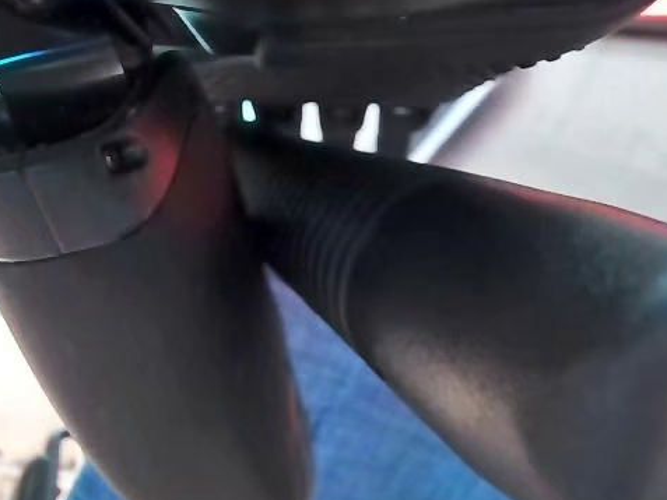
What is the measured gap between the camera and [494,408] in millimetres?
44

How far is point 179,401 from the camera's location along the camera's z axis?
68 millimetres

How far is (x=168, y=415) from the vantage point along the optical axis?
69mm

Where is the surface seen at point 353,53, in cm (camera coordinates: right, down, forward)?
(0.3, -2.9, 6.1)

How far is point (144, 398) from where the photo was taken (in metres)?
0.066

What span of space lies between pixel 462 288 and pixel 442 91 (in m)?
0.045

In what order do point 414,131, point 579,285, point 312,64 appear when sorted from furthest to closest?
1. point 414,131
2. point 312,64
3. point 579,285

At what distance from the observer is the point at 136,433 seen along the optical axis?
6.9 centimetres

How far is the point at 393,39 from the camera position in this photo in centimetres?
5.7

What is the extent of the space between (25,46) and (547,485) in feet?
0.250

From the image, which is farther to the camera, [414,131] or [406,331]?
[414,131]

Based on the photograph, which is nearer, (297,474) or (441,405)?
(441,405)

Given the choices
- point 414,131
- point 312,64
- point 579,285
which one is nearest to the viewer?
point 579,285

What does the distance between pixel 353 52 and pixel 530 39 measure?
24 mm

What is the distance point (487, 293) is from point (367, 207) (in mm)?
22

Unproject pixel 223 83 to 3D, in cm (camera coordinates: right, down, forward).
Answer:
(-2.0, -3.0, 7.3)

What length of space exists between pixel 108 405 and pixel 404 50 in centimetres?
7.0

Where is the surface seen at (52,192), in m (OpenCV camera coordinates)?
(-0.035, -0.007, 0.050)

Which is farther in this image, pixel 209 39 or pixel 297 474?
pixel 297 474

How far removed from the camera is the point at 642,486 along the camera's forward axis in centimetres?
4.0

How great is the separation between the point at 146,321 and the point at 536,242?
0.053 metres

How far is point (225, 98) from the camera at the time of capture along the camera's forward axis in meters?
0.081

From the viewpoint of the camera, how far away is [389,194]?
0.062 metres
